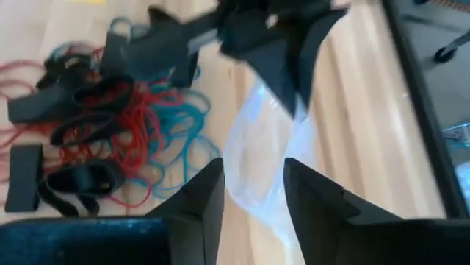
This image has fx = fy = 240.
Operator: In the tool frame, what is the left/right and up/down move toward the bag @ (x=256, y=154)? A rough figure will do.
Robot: Aligning the claw with the bag @ (x=256, y=154) in gripper coordinates takes 2 centimeters right and 7 centimeters down.
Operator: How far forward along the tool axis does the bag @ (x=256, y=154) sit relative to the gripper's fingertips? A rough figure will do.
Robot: The axial distance from the jaws to the bag @ (x=256, y=154) is 17 centimeters.
